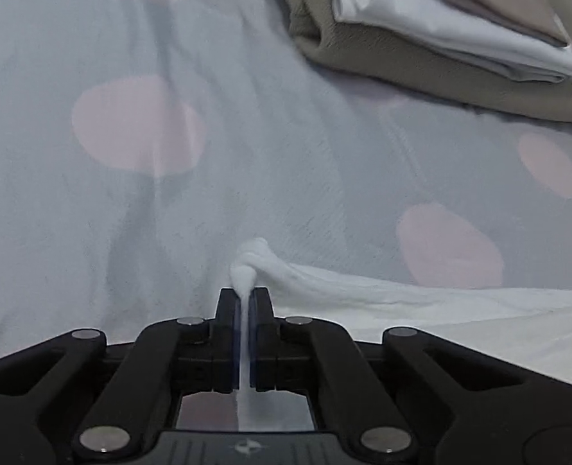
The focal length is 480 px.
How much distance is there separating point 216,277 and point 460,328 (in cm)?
10.4

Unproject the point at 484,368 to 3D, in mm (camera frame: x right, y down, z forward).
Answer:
(37, 26, 82)

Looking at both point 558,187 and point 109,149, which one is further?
point 558,187

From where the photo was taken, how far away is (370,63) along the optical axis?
30.2cm

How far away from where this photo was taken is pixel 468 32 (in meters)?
0.29

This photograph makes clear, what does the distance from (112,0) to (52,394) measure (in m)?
0.29

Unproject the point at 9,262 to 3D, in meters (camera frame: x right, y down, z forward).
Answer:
(-0.109, 0.014, 0.167)

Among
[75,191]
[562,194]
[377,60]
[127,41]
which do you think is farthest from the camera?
[562,194]

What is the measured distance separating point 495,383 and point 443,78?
11.52 inches

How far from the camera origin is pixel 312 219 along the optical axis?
0.23 m

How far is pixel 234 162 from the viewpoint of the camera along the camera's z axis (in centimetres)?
23.8

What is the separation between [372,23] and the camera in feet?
0.88

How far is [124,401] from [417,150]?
0.26 meters

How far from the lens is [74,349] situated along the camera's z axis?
85mm

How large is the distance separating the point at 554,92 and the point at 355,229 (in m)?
0.27

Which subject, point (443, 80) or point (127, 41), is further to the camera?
point (443, 80)

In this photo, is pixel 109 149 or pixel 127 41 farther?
pixel 127 41

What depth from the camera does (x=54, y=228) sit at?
0.18 m

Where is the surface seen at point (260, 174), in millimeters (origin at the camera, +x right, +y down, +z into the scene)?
(-13, -29, 239)

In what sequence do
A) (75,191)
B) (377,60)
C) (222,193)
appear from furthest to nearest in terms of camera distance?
(377,60) > (222,193) > (75,191)

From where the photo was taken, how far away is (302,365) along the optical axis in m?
0.10

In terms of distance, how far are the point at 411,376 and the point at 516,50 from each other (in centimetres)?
31.6

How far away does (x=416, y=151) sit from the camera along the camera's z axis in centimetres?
29.5
